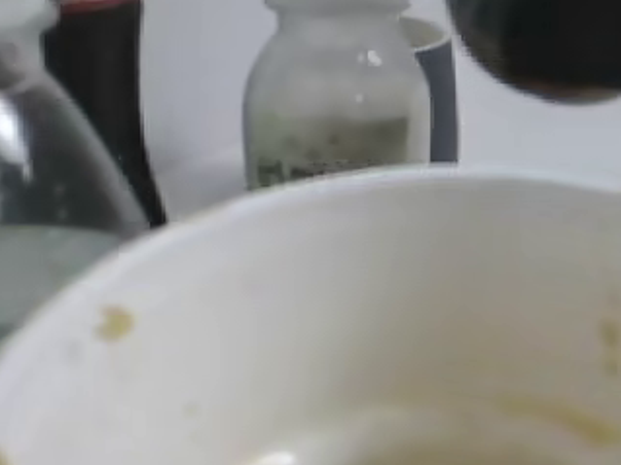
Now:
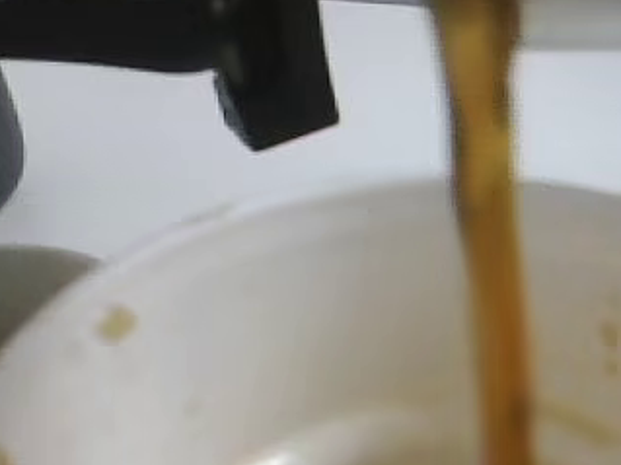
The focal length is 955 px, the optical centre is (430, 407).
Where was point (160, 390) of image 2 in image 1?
moved
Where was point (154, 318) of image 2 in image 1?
moved
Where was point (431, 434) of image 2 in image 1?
moved
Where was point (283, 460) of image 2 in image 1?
moved
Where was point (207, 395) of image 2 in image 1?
moved
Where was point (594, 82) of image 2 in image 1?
out of view
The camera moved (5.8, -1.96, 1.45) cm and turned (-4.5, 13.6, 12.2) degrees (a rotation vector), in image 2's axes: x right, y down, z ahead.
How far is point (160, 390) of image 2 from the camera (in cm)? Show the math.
Same point in image 1: it moved, so can't triangulate
Estimated depth ≈ 8.2 cm
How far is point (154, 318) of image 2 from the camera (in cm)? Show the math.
Same point in image 1: it moved, so can't triangulate
Estimated depth ≈ 8.0 cm
